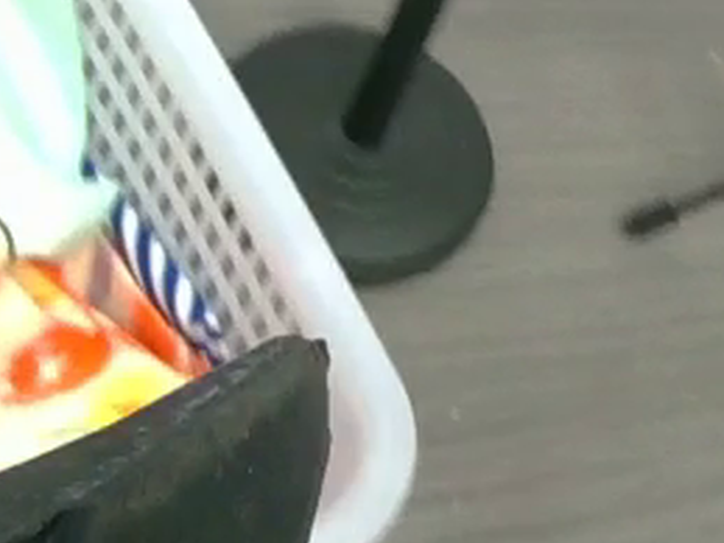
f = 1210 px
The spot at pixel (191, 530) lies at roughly 11.7 cm from the camera.
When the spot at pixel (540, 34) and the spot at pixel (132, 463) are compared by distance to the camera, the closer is the spot at pixel (132, 463).
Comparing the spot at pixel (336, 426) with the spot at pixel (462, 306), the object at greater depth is the spot at pixel (462, 306).
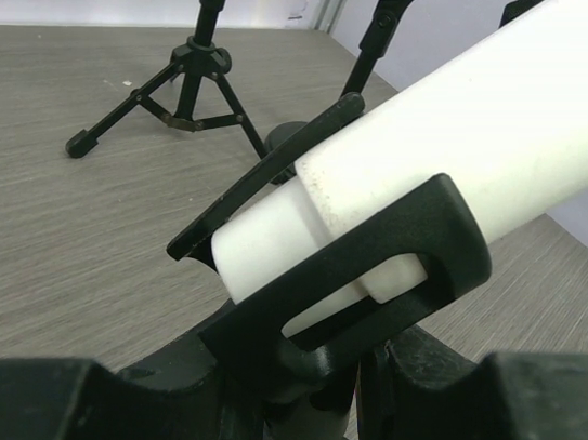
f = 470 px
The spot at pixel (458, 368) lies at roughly 7.3 cm from the camera.
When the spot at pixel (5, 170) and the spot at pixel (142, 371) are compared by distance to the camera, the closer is the spot at pixel (142, 371).
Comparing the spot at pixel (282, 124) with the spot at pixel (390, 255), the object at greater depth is the spot at pixel (282, 124).
